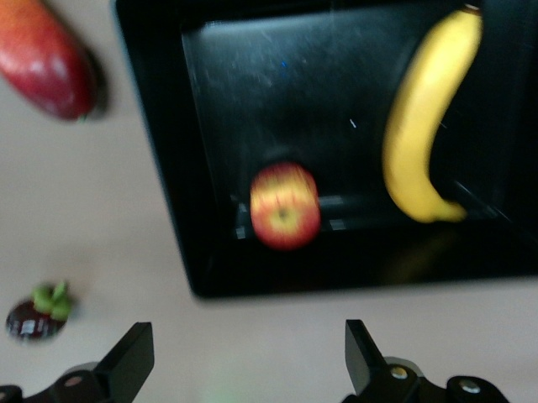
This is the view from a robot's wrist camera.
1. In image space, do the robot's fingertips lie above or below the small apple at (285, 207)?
The robot's fingertips appear below the small apple at (285, 207) in the picture.
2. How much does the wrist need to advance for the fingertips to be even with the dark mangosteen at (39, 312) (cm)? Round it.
Close to 21 centimeters.
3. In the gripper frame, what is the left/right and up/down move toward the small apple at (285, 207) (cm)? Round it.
Move the gripper 2 centimeters right and 5 centimeters up.
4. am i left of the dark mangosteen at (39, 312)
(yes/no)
no
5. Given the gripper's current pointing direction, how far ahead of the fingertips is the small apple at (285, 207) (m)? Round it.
0.12 meters forward.
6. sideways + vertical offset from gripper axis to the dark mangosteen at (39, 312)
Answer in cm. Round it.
Go 26 centimeters left and 8 centimeters down.
